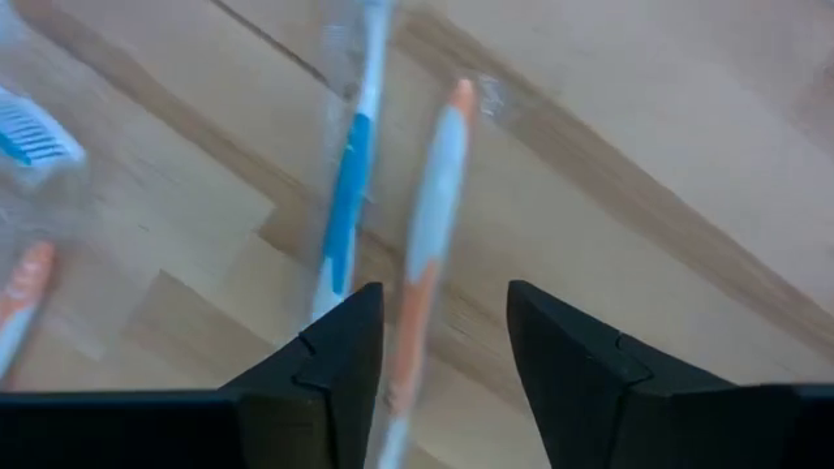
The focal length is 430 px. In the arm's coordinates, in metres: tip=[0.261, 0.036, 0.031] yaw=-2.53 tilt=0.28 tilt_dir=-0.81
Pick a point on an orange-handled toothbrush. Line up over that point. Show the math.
Orange-handled toothbrush: at (420, 261)
Going straight down, the gripper lands at: (450, 272)
Error right in the image ≈ -0.011 m
Error up in the image ≈ 0.004 m
Image right, in the arm's axes = (cos(yaw), sin(yaw)) = (cos(-2.53), sin(-2.53)) = (-0.819, -0.574)
Image up, in the arm's axes = (-sin(yaw), cos(yaw)) = (0.574, -0.819)
Move = error right × image right + error up × image up = -0.011 × (-0.819, -0.574) + 0.004 × (0.574, -0.819) = (0.011, 0.003) m
New position = tip + move = (0.261, 0.036) + (0.011, 0.003) = (0.272, 0.039) m
Distance to move = √(0.011² + 0.003²) = 0.011 m
Lined up already (within 0.02 m)? 0.011 < 0.02, so yes
